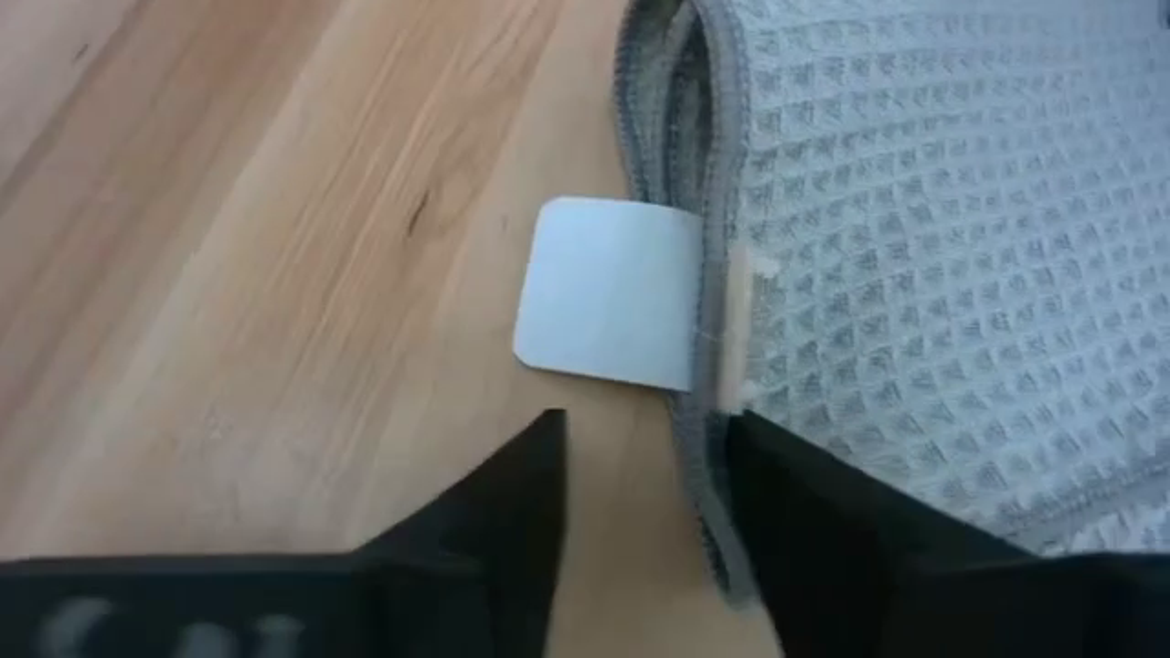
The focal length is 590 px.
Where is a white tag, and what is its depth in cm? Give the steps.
Pixel: (615, 262)
Edge pixels: (527, 275), (697, 303)
Size in the image = sqrt((697 - 527)^2 + (303 - 275)^2) = 172 px
Actual size ≈ 3.2 cm
Depth = focal length * actual size / size in the image = 590 * 3.2 / 172 = 11.0 cm
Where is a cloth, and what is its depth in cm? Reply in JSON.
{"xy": [911, 145], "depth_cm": 13.3}
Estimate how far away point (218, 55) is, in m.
0.109
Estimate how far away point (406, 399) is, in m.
0.101
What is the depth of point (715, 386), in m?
0.107
